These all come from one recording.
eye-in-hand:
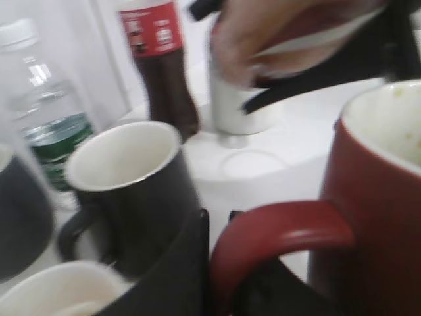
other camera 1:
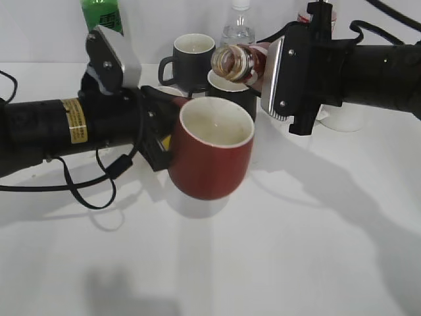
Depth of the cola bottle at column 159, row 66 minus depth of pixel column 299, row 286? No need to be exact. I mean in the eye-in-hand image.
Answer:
257 mm
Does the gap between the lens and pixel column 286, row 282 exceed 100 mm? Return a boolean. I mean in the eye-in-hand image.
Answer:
False
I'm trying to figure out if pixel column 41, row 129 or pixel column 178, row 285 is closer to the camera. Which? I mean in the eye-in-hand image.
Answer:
Pixel column 178, row 285
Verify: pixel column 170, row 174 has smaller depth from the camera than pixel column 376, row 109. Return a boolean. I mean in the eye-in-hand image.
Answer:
False
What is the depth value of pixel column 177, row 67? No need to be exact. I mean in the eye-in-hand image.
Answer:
340 mm
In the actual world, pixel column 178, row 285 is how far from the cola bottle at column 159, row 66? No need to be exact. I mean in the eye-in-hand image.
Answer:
284 mm
